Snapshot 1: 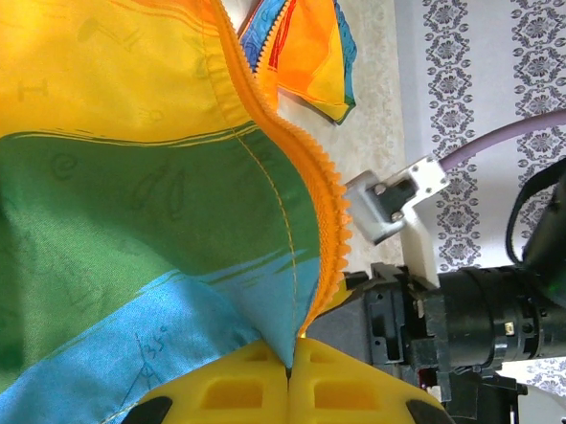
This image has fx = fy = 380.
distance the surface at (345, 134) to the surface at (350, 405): 0.360 metres
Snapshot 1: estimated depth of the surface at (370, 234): 0.222 metres
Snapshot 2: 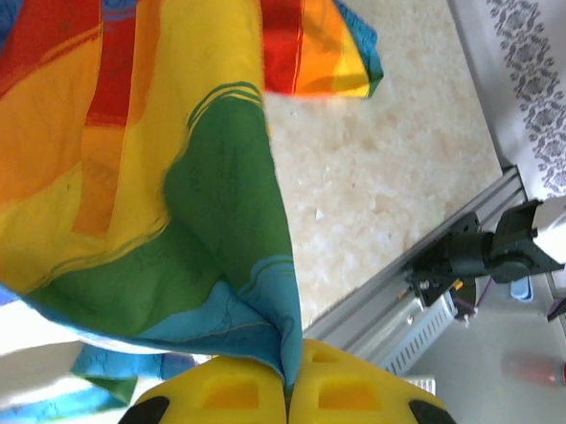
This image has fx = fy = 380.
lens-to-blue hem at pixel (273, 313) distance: 0.085 metres
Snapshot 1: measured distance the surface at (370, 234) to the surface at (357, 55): 0.314 metres
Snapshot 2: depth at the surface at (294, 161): 0.416 metres
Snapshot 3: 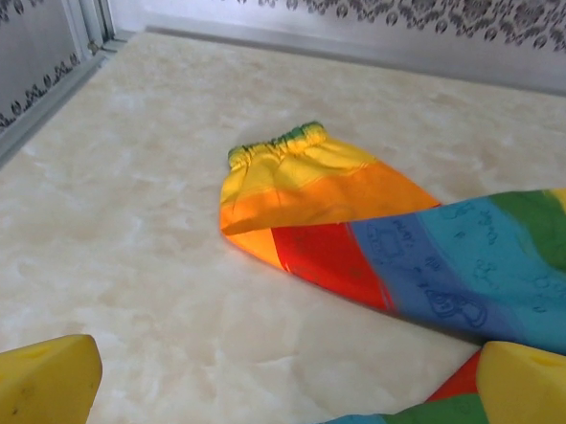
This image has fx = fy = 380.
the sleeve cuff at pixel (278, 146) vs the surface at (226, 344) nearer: the surface at (226, 344)
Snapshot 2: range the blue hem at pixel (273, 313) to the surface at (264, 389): 0.020 metres
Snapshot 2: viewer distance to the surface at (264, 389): 0.068 metres
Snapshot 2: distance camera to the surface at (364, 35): 0.500 metres
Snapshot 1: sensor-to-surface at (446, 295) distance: 0.215 metres
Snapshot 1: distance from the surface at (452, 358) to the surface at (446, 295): 0.036 metres
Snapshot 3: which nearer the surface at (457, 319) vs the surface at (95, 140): the surface at (457, 319)
